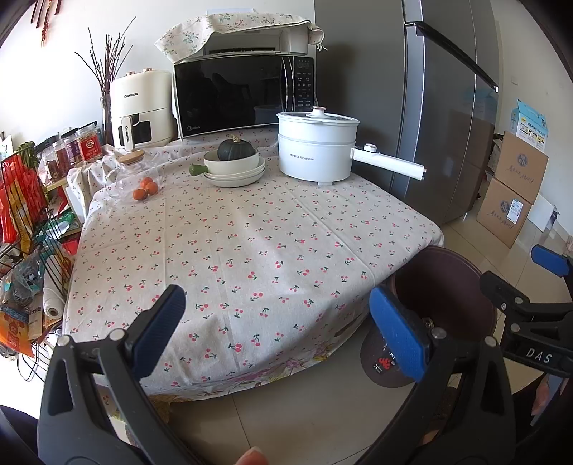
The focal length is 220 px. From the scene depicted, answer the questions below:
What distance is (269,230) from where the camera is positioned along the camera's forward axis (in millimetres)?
407

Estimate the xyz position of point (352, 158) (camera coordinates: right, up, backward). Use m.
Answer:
(0.205, 0.181, -0.554)

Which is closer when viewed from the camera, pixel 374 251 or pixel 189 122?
pixel 374 251

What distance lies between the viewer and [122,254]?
0.355 metres

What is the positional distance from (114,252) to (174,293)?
388 millimetres

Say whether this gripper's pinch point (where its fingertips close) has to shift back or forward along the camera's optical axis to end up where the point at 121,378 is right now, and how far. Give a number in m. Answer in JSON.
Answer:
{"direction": "back", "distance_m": 0.089}

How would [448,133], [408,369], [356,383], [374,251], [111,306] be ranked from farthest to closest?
[448,133] > [356,383] > [374,251] > [111,306] > [408,369]

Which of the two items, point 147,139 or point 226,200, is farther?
point 147,139

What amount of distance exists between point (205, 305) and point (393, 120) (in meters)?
0.696

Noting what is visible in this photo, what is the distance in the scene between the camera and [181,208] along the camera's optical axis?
487 mm

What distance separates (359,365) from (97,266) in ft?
2.114

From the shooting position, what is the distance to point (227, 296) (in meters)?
0.293

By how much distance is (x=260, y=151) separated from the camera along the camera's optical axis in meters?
0.740

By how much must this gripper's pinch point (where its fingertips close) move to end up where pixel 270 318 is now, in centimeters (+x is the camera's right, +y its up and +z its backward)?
(-0.8, -8.4, -13.0)

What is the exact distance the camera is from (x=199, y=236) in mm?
403

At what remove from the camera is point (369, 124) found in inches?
26.28

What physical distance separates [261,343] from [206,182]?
48.0 centimetres

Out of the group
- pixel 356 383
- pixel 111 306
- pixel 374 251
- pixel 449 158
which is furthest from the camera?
pixel 449 158

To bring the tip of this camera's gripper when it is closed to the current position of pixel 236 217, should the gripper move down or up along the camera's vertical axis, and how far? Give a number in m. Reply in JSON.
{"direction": "up", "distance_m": 0.050}

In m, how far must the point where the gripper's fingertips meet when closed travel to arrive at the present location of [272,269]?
0.202

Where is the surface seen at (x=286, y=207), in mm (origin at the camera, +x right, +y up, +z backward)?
(21, 39, -477)

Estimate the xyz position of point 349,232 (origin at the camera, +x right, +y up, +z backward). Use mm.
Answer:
(136, -14, -397)

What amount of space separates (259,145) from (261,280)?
555 mm

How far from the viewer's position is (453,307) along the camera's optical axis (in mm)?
378

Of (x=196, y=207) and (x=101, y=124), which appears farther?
(x=101, y=124)

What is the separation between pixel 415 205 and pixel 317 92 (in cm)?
68.5

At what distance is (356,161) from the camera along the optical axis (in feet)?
2.514
